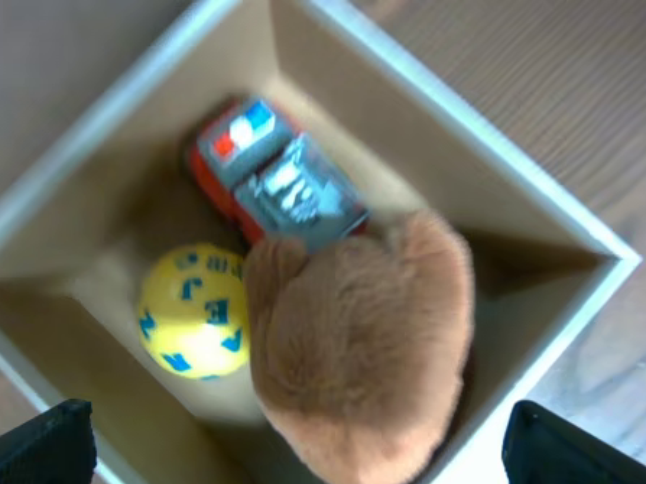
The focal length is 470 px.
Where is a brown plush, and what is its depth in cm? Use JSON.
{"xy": [362, 305], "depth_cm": 15.5}
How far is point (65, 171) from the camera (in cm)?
18.6
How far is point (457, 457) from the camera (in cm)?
16.7
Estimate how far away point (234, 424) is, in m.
0.262
